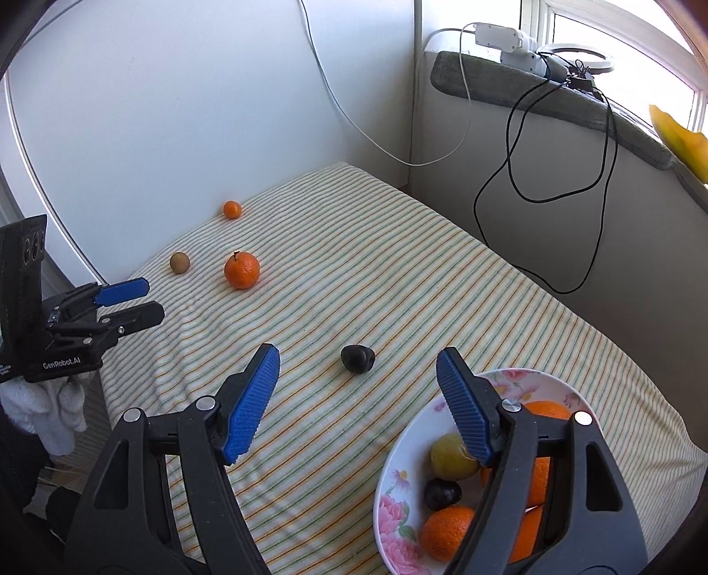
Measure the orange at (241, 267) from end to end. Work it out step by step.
Real size ≈ 3.7 cm
Edge pixels: (241, 251), (241, 289)
Apparent size = 289 - 251 = 38 px
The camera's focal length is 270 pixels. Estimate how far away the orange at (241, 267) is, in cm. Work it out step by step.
Distance = focal length · real size / apparent size = 270 · 3.7 / 38 = 26.3 cm
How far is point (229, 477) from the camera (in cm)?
14.6
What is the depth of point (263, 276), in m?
0.275
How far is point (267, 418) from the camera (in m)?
0.180
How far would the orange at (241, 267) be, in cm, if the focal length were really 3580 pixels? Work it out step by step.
Distance = focal length · real size / apparent size = 3580 · 3.7 / 38 = 348.6 cm
